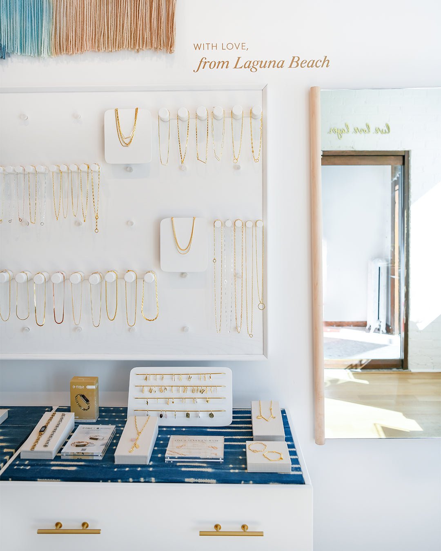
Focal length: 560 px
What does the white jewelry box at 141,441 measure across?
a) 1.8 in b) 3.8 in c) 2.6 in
b
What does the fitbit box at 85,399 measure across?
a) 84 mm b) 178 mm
a
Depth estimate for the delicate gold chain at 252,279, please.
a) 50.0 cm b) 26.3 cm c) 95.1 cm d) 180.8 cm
d
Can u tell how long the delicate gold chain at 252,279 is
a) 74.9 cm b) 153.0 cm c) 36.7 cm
c
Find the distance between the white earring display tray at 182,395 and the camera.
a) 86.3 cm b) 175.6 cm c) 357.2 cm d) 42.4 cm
b
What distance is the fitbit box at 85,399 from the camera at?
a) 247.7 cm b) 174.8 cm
b
